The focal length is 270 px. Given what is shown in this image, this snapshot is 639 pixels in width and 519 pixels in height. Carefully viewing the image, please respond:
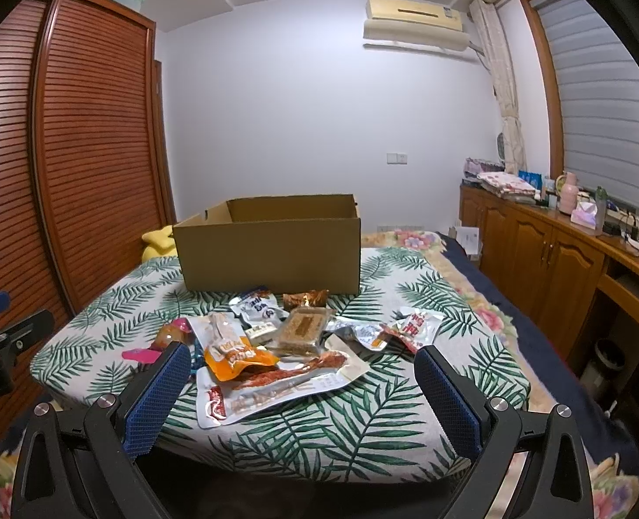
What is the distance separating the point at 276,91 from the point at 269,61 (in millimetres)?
286

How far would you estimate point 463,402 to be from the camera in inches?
2.70

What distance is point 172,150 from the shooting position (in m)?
2.005

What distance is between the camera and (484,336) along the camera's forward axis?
295mm

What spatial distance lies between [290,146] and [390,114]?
852 mm

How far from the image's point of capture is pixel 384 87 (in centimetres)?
178.8

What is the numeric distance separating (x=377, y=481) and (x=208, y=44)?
269.8cm

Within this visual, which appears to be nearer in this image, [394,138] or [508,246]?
[508,246]

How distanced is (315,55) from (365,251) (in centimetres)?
194.9

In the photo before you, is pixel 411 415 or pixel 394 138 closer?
pixel 411 415

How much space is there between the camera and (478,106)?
176.6 centimetres

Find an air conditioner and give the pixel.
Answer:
[417,19]

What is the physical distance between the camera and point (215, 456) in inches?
6.86

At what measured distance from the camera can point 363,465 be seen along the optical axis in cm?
16.9

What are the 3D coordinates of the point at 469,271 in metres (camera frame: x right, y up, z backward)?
(0.658, -0.048, -1.053)

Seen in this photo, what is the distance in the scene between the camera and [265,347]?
0.965 feet

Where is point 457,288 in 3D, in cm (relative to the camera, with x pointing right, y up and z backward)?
(52.1, -10.5, -91.9)

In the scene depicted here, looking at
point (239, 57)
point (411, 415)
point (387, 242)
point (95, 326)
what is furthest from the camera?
point (239, 57)
